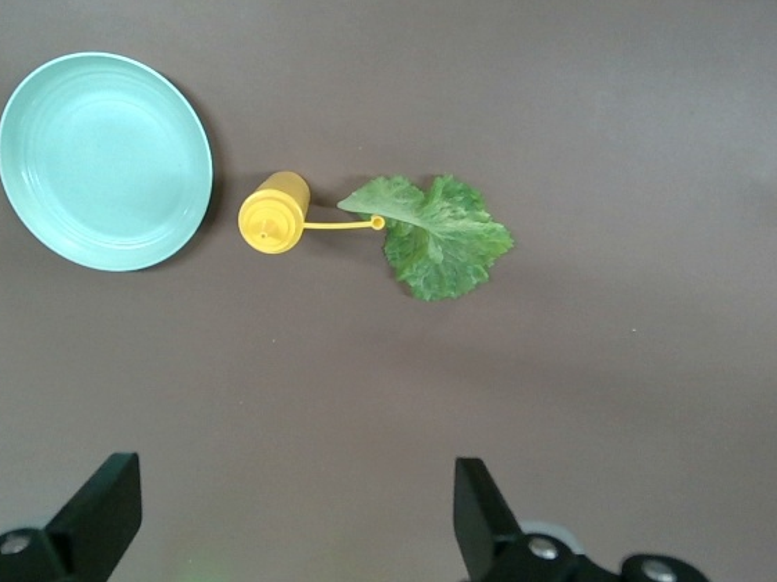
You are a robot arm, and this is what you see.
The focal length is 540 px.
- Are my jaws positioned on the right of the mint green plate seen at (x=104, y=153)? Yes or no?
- yes
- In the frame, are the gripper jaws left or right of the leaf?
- left
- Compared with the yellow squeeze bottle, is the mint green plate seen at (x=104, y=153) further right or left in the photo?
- left
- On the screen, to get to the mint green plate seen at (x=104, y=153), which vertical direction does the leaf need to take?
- up
